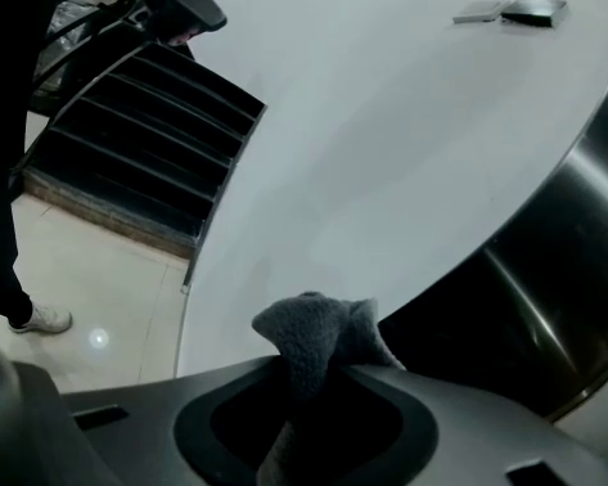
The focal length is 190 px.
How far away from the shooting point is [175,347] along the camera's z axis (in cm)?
71.6

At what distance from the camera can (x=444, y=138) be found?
0.14 m

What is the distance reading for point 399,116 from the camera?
0.19 m

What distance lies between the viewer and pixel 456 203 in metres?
0.11

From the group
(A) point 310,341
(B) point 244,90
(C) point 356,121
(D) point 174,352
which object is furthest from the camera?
(B) point 244,90

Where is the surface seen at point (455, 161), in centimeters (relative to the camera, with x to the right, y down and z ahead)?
(11.7, -6.6, 12.2)

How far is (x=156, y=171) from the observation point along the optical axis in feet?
3.06

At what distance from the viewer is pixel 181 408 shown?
0.04 metres

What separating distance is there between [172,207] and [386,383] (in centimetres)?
129.7

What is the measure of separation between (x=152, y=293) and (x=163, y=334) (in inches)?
8.48

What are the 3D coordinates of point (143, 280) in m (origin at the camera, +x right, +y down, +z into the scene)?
(-0.808, 0.176, 0.798)

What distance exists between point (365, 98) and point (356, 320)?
0.34 metres

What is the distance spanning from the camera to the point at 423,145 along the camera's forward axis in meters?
0.15

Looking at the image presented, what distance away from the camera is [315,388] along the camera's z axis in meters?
0.08

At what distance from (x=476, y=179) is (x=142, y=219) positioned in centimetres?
121.2

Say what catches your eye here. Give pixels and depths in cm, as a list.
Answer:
- dark louvred grille [142, 156]: 91.5 cm

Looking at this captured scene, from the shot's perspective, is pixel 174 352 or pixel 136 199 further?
pixel 136 199

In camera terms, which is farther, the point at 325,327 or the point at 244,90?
the point at 244,90
